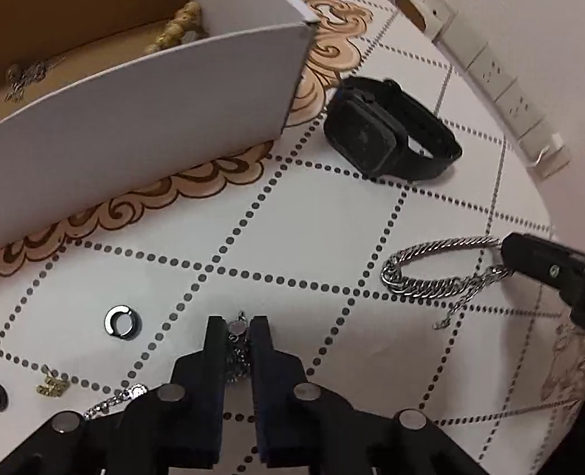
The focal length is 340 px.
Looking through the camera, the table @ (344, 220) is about 0.15m away.
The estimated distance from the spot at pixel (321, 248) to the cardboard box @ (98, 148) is 0.10m.
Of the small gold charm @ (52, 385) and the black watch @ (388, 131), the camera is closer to the small gold charm.
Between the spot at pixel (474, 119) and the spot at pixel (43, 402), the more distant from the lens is the spot at pixel (474, 119).
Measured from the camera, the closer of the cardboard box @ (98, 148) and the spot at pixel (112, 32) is the cardboard box @ (98, 148).
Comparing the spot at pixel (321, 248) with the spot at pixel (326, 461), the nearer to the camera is the spot at pixel (326, 461).
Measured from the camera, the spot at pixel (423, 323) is 0.15m away.
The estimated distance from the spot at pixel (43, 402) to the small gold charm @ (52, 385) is 0.01m.
